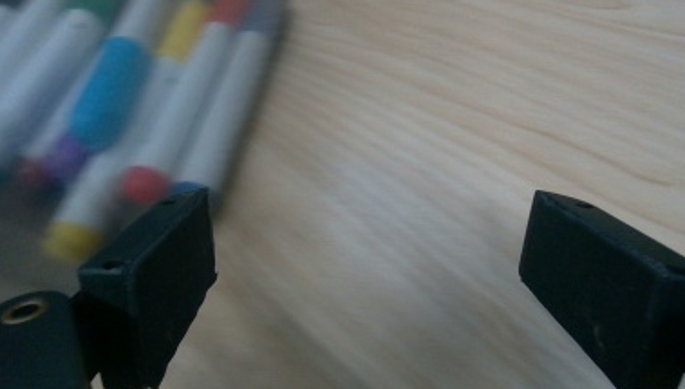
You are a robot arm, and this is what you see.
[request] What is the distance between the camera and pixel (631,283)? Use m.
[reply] It's 0.067 m away.
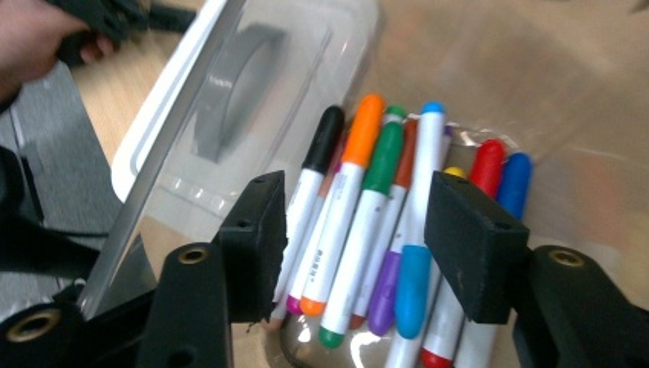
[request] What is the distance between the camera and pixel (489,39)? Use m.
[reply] It's 0.242 m away.
